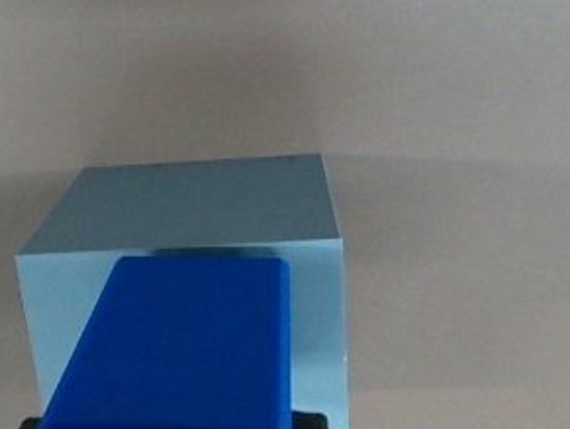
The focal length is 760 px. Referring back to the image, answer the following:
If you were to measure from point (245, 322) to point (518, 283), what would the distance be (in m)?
0.16

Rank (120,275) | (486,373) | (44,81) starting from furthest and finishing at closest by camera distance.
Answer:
(486,373)
(44,81)
(120,275)

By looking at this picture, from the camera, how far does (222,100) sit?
271 millimetres

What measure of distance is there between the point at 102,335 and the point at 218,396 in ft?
0.11

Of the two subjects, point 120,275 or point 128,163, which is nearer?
point 120,275

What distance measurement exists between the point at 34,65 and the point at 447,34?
0.15 m

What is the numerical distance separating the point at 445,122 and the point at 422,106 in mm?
11

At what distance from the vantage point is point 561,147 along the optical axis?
280mm

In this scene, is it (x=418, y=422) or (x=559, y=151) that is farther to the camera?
(x=418, y=422)

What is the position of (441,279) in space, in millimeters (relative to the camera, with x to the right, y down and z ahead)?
(60, 24, 298)

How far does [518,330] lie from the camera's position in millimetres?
306

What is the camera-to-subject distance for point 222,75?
10.54 inches

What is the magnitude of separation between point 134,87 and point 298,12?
0.212 ft

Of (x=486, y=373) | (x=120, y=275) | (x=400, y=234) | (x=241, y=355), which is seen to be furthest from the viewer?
(x=486, y=373)

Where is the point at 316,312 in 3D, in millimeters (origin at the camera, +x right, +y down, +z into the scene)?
(8, 27, 212)

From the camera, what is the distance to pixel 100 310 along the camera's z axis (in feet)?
0.58

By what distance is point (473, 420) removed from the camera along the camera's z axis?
1.054 ft

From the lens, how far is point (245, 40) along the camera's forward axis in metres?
0.26

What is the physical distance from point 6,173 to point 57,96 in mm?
37

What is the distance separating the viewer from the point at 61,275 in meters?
0.21

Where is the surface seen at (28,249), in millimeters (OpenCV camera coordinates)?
(-72, 10, 209)

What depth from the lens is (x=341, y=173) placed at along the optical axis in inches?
11.09

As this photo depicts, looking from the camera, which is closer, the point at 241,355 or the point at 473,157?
the point at 241,355
